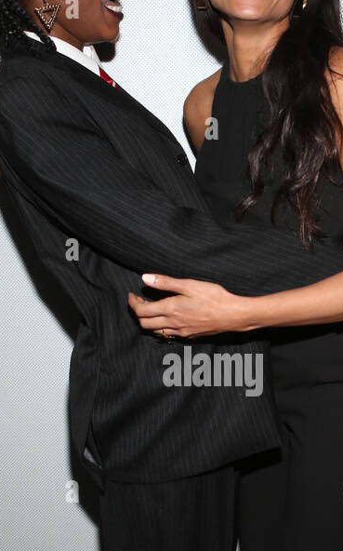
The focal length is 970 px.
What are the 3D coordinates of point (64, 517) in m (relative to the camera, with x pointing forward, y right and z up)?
(2.42, -0.27, -0.61)

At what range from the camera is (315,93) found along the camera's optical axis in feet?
5.63

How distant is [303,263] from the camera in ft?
5.32

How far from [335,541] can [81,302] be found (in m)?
0.64

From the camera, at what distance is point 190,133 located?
7.38ft

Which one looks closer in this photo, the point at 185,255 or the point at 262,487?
the point at 185,255

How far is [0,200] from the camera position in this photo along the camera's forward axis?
2373 mm

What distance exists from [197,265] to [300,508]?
533 mm

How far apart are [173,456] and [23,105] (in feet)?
2.07

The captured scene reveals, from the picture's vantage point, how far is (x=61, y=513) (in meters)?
2.42

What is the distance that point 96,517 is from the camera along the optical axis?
7.92ft

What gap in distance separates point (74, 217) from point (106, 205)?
0.07 m

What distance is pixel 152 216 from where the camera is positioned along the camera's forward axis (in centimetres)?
156

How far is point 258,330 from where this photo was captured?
5.73 feet

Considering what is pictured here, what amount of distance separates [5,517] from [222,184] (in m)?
1.09

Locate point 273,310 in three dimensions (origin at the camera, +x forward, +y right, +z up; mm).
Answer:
(1603, 168, -57)

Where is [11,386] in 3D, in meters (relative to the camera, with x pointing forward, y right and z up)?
(2.41, -0.40, -0.27)

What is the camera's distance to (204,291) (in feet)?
5.20

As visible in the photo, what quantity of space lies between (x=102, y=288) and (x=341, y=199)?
0.45 m
